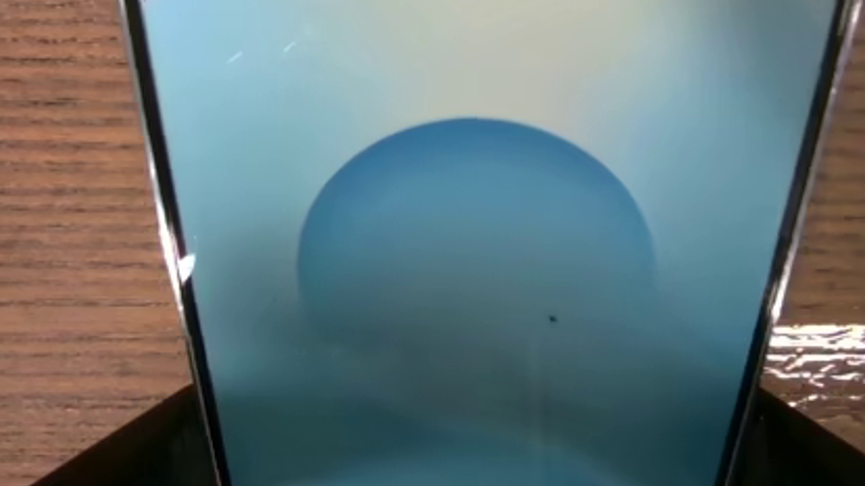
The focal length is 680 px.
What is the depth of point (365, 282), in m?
0.075
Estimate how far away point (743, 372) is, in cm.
8.1
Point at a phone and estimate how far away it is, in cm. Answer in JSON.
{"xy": [488, 38], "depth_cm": 6.4}
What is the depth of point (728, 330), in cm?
7.8
